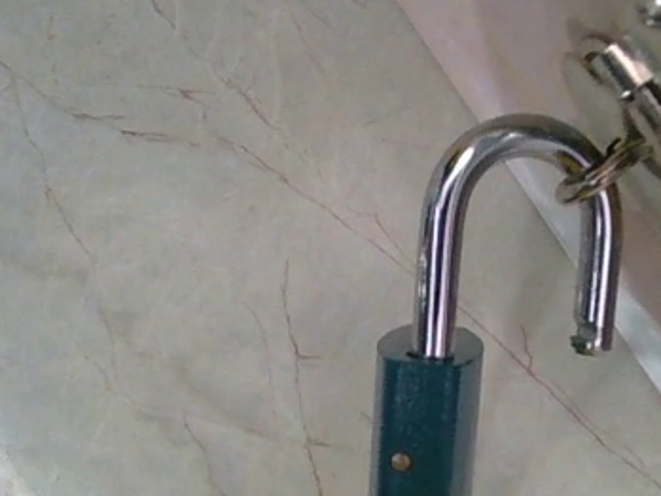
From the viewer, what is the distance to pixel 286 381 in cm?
12.7

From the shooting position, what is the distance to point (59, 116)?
0.135m

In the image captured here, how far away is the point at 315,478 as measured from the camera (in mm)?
124

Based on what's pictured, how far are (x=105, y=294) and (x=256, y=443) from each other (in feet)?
0.119

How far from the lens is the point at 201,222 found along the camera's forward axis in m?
0.131

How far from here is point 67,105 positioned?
13.5cm

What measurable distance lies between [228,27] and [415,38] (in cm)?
3.3

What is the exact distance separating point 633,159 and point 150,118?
9.0cm

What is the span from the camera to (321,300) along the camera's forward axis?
0.128 meters

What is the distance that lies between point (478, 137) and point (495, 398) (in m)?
0.068

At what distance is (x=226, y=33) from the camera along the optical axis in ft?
0.443

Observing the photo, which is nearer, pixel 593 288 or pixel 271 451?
pixel 593 288

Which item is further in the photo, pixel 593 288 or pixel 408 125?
pixel 408 125

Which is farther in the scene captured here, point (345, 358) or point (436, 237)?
point (345, 358)

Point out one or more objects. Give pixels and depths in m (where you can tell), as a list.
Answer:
- hasp ring (593, 175)
- padlock (417, 464): 0.070 m

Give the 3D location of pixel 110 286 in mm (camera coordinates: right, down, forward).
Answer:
(-37, 7, 130)

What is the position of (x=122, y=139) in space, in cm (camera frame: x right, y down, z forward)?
(-3.6, -1.9, 13.4)

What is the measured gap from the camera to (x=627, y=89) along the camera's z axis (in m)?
0.062
